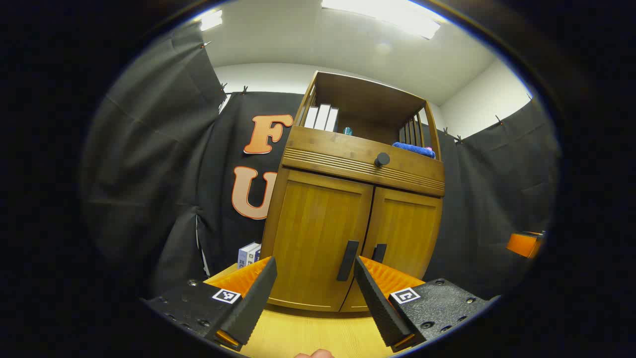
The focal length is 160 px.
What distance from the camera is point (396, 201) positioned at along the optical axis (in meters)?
0.430

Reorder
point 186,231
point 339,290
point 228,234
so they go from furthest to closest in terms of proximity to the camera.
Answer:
point 228,234
point 186,231
point 339,290

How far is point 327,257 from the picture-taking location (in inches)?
15.67

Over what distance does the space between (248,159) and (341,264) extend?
31.48 inches

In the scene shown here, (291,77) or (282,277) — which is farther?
(291,77)

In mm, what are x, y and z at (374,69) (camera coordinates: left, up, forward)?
(-838, 1837, 1653)

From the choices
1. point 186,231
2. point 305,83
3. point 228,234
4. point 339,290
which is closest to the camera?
point 339,290

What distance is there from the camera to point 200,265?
0.699 metres

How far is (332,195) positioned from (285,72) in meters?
2.082

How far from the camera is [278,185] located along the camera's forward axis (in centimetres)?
43.1

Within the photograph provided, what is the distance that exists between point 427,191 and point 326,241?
369 mm

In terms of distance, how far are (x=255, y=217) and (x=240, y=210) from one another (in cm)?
10.6

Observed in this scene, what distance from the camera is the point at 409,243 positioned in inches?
16.18

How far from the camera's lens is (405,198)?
1.417 ft

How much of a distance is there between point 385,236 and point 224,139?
1.061 m

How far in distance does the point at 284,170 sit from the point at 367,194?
24.8cm

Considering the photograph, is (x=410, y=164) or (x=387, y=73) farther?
(x=387, y=73)

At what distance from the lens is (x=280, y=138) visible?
0.885 meters

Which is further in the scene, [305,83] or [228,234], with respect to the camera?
[305,83]

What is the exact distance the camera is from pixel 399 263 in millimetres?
403

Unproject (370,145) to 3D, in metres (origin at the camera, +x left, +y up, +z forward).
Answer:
(-0.169, 0.128, 0.469)

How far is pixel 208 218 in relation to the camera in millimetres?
811

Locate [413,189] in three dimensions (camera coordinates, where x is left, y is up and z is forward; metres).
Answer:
(-0.303, -0.030, 0.434)
